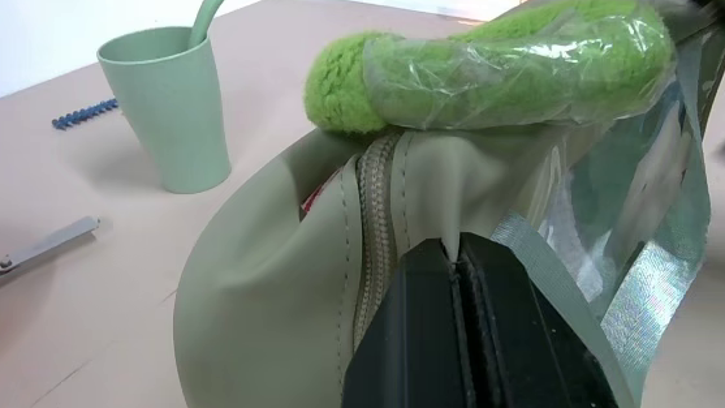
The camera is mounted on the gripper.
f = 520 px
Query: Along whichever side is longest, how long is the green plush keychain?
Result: 7.6 cm
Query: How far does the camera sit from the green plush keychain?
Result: 10.1 cm
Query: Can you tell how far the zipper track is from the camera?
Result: 10.5 cm
